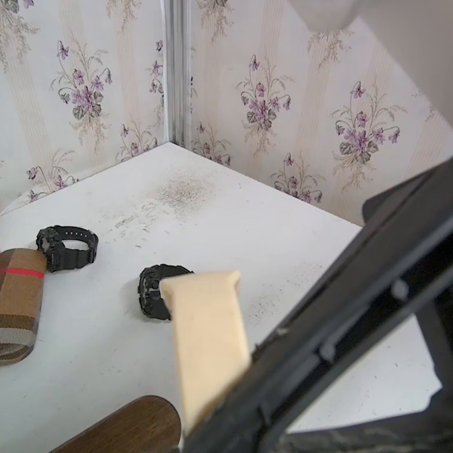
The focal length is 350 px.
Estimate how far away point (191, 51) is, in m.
0.75
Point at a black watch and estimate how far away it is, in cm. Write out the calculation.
Position in the image: (66, 257)
Opposite edges: (65, 226), (71, 269)
Apparent size = sqrt((71 - 65)^2 + (269 - 226)^2) = 43 px
Physical size ≈ 6.1 cm
Depth = focal length * physical size / apparent size = 350 * 6.1 / 43 = 49.7 cm
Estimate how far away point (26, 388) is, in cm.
36.1
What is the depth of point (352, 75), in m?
0.60
